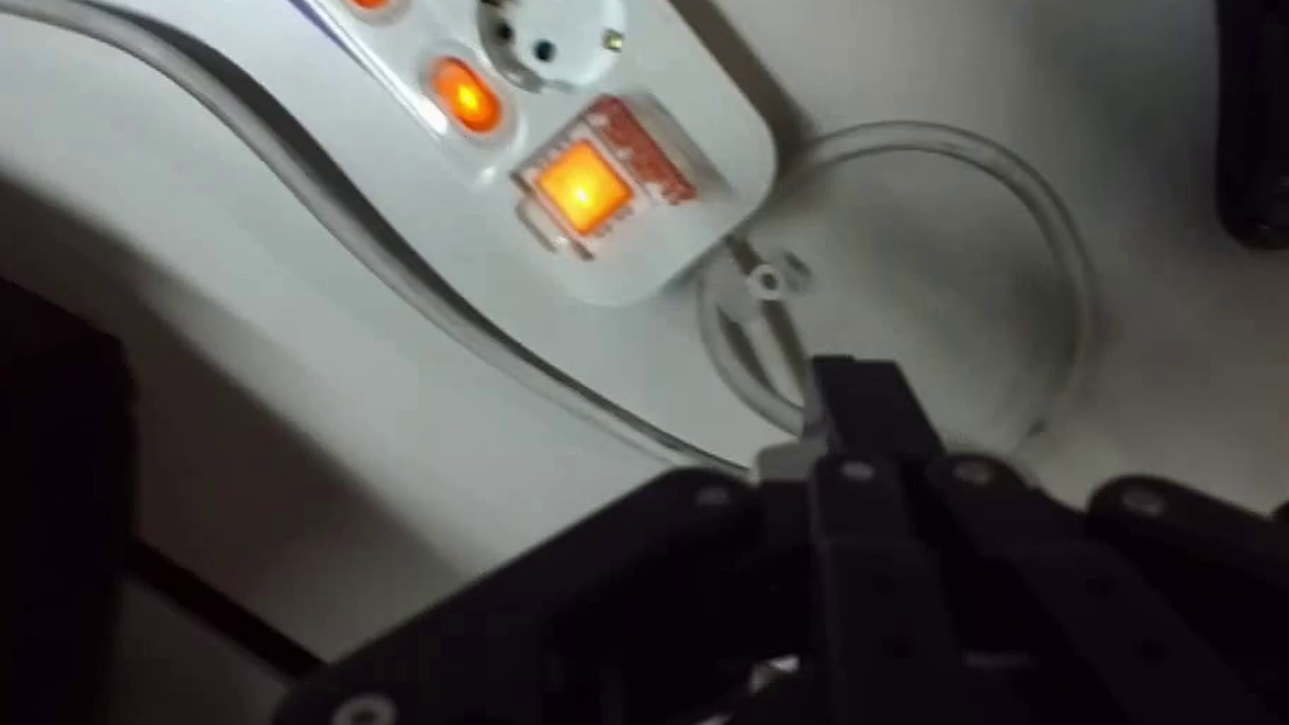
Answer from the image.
The real-world width of the glowing orange square switch at 583,188 is close to 0.8 inches.
Measured in 3D, the distance from the glowing orange oval switch at 465,95 to the glowing orange square switch at 583,188 is 1.6 inches.
The distance between the lens and the long white plastic power strip is 10.8 inches.
